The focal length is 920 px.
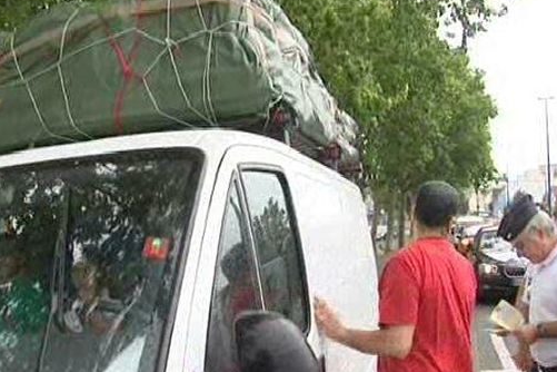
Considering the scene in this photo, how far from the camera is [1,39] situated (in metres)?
3.96

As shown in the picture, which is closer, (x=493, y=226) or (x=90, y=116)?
(x=90, y=116)

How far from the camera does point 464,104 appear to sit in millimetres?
34518

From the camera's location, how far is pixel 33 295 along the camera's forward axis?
245cm

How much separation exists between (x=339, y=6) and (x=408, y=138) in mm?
15325

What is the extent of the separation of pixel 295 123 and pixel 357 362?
58.4 inches

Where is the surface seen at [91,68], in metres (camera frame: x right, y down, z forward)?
(-0.70, -0.44, 3.42)

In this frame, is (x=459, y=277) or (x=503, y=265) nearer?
(x=459, y=277)

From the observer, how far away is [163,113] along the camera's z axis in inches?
127

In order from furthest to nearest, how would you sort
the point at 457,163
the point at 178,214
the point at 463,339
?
the point at 457,163
the point at 463,339
the point at 178,214

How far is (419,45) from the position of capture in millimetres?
15804

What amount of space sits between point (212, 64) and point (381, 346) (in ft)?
4.35

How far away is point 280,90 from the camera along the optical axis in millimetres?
3381

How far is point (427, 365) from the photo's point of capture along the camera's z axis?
3.90 m

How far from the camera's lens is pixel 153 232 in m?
2.45

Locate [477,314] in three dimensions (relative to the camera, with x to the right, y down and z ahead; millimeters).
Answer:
(3660, 2362, 17003)

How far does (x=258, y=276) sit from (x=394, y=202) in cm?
5179

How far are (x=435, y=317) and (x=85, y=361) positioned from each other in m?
1.97

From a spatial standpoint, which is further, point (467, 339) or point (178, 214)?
point (467, 339)

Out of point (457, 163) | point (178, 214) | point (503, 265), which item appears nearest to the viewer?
point (178, 214)

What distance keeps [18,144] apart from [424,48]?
1346 cm

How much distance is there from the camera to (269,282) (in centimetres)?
302

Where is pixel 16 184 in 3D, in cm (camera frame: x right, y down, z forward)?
(-80, -1, 278)
